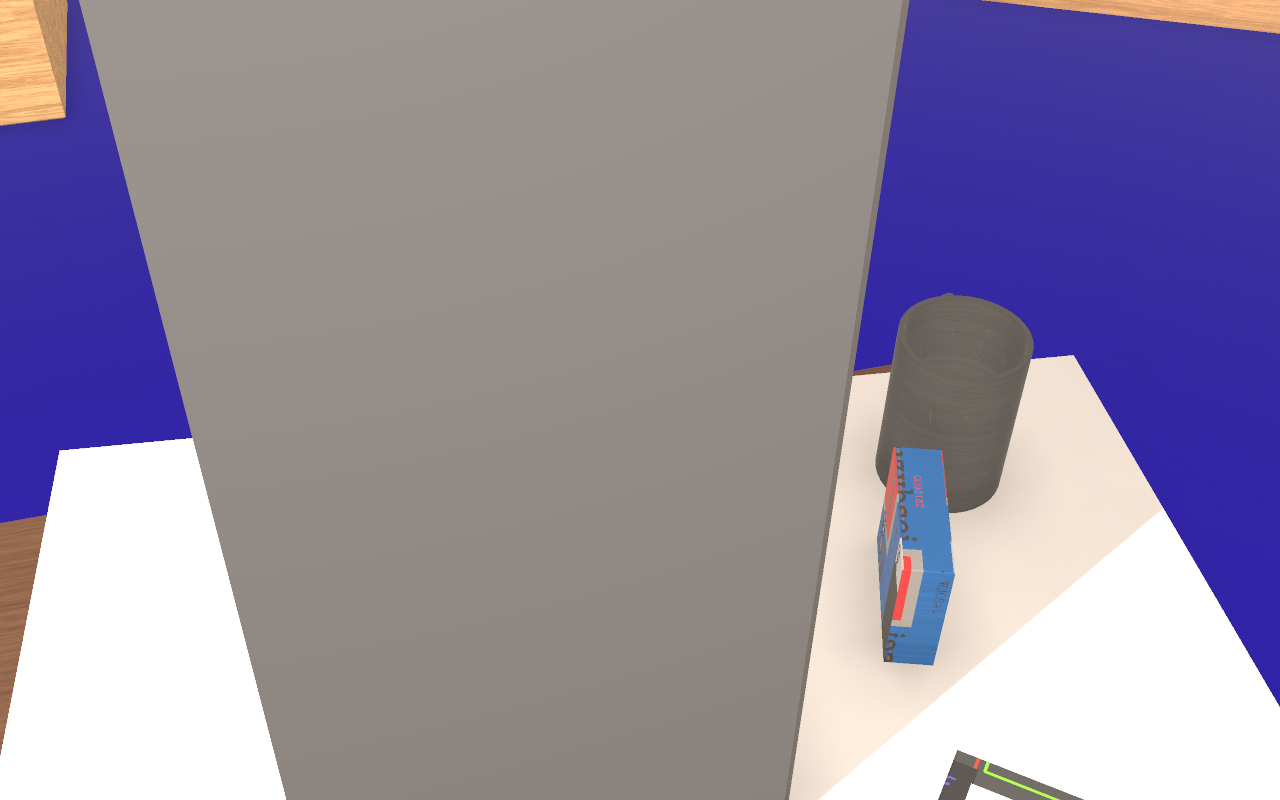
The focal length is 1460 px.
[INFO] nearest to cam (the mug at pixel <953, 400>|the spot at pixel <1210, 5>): the mug at pixel <953, 400>
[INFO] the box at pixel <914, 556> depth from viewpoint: 723 mm
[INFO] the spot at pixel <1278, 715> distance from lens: 745 mm
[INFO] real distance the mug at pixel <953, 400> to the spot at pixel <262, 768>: 404 mm
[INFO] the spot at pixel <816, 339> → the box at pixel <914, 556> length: 268 mm
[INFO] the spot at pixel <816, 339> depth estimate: 485 mm
